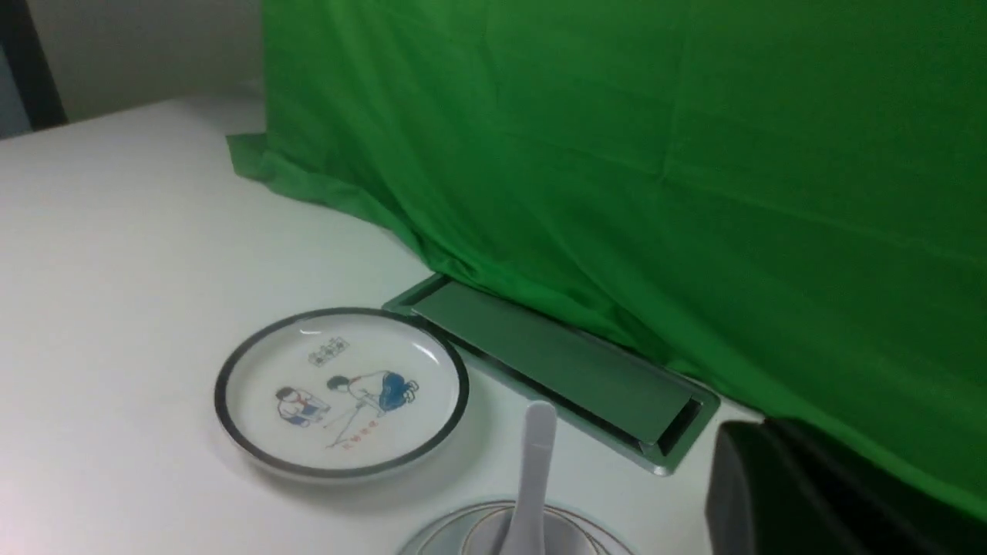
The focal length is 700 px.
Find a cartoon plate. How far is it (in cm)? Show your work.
Location: (344, 382)
Edges: (218, 415), (466, 373)
Size in the image = √((466 − 218)² + (415 − 373)²) = 252 px
Real size ≈ 18.6 cm
Distance = focal length × real size ÷ size in the image = 700 × 18.6 ÷ 252 = 51.7 cm
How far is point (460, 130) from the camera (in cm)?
68.0
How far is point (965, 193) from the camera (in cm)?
45.7
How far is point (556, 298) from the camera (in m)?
0.672
